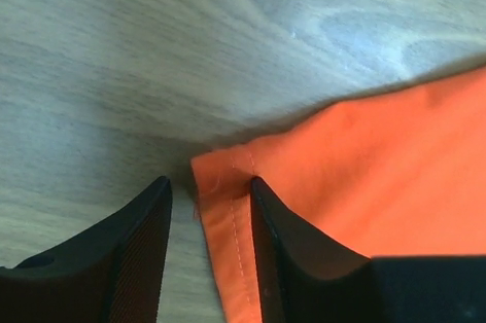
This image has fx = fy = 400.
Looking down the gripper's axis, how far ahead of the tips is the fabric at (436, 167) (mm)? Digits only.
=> 14
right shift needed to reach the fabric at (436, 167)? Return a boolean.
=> true
